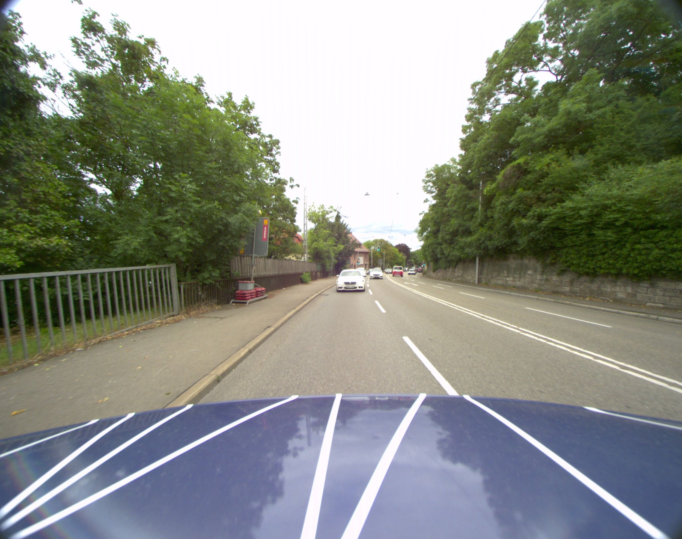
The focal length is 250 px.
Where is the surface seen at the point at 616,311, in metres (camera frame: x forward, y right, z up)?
(9.59, 10.58, -1.60)

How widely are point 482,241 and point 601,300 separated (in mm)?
9180

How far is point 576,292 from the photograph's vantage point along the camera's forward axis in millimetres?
12590

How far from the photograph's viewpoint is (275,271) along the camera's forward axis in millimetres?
15078

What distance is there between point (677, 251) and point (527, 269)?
8131 millimetres

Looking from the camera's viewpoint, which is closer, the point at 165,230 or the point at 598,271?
the point at 165,230

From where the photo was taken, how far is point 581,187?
1173 cm

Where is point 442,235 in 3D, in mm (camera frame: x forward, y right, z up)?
(29306, 11957, 4008)

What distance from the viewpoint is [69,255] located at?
568 centimetres

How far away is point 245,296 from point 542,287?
16.5 metres

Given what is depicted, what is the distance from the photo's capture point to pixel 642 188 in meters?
8.72

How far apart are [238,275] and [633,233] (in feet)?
51.2

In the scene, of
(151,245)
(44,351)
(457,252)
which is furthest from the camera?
(457,252)

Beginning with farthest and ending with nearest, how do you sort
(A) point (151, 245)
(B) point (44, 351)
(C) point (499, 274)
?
1. (C) point (499, 274)
2. (A) point (151, 245)
3. (B) point (44, 351)

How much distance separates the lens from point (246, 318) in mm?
7536

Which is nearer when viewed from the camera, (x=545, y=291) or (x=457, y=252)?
(x=545, y=291)

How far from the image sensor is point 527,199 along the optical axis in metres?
14.3

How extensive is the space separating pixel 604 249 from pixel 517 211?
549 centimetres

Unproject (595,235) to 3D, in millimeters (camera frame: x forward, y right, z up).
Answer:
(10607, 10792, 1447)

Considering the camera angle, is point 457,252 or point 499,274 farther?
point 457,252

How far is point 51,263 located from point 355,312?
7.92 m

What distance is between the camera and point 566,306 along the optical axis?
11.3 metres

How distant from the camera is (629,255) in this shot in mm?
9886
